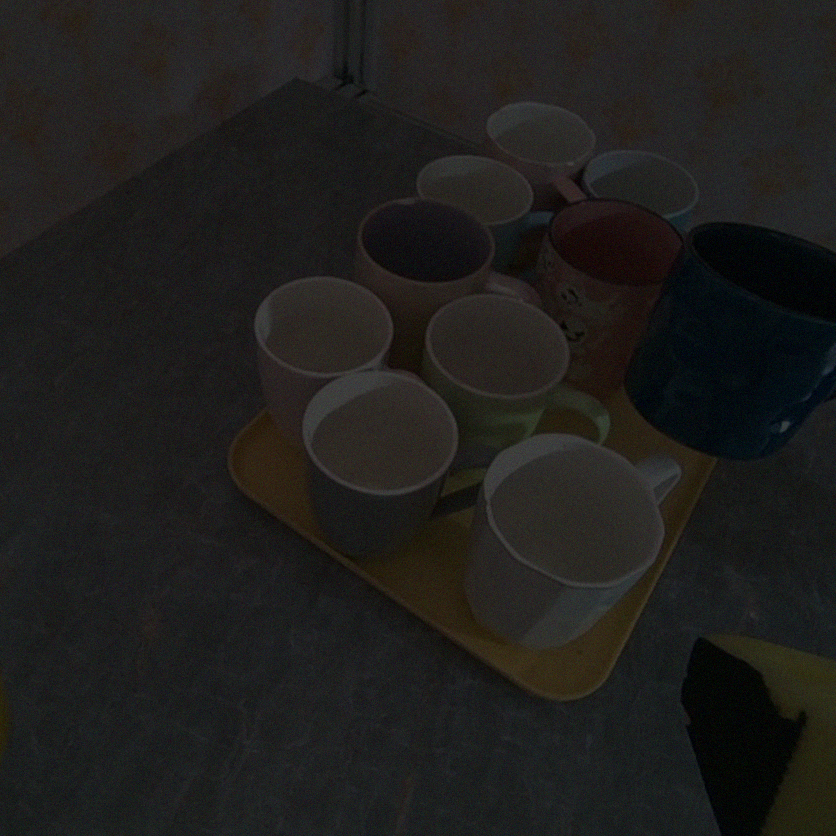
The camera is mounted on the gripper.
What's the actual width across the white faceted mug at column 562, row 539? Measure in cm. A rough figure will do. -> approx. 8 centimetres
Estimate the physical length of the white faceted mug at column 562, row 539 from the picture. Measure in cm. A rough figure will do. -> approx. 12 centimetres
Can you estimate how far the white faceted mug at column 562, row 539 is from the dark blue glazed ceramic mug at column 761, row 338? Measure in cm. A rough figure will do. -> approx. 13 centimetres
